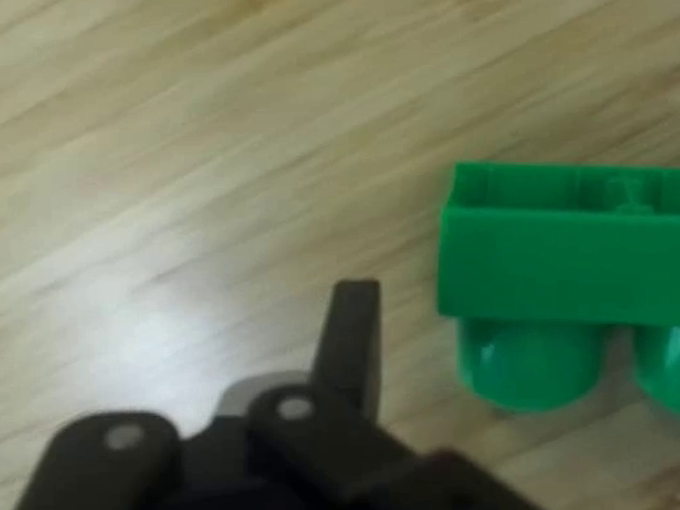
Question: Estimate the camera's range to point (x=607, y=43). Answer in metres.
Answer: 0.164 m.

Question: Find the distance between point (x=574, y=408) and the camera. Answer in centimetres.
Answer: 18.0 cm.

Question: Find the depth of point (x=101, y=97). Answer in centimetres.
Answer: 18.3 cm.

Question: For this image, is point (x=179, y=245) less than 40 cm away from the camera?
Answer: Yes.

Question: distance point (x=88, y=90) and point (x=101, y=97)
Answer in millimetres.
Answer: 3 mm.

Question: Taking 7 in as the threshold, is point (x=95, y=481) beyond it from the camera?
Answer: No.

